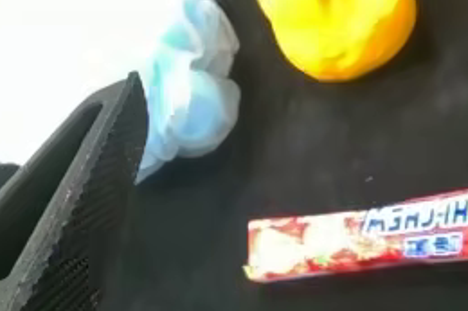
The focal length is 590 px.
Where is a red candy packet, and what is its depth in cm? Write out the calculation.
Pixel: (456, 227)
Opposite edges: (383, 207), (389, 264)
Size in pixels = √((389 - 383)² + (264 - 207)²) = 57 px
Real size ≈ 2.5 cm
Distance = focal length · real size / size in pixels = 590 · 2.5 / 57 = 25.9 cm
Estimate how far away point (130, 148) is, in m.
0.113
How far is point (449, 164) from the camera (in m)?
0.277
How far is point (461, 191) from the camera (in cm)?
27.0
